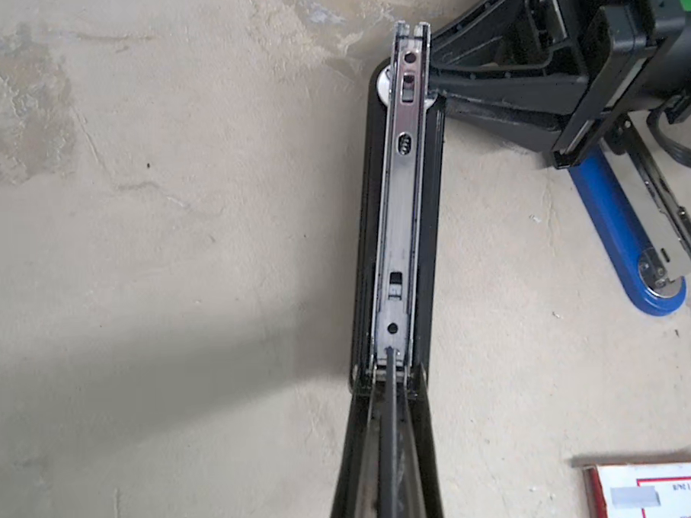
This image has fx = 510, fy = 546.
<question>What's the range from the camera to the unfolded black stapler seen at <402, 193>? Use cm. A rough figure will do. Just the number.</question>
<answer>18</answer>
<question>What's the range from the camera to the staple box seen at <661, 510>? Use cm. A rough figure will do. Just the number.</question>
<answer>22</answer>
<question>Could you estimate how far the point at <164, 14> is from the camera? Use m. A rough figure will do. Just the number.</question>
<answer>0.29</answer>
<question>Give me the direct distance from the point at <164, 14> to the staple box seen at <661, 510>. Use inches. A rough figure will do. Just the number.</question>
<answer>13</answer>
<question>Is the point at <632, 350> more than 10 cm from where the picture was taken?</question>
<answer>yes</answer>
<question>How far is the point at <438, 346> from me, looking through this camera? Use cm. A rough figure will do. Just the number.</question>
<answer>24</answer>
